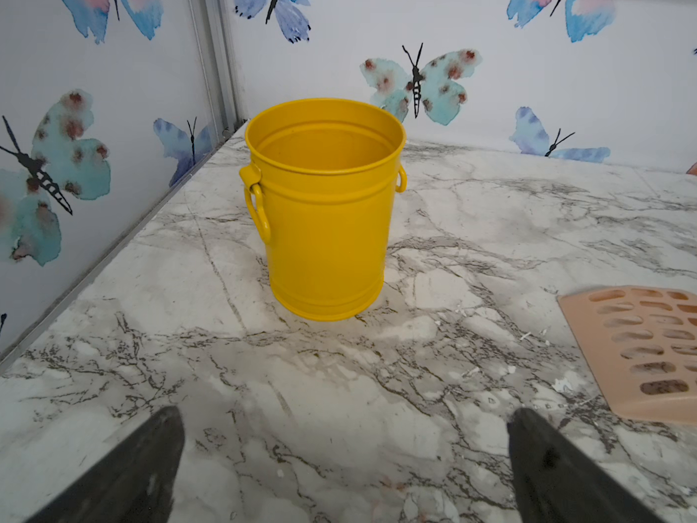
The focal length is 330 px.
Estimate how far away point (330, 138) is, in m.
0.25
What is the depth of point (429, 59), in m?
0.43
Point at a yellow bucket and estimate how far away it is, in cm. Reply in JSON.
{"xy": [324, 208], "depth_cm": 18.2}
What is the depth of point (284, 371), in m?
0.21
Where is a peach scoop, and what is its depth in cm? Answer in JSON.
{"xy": [671, 356], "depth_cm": 20.0}
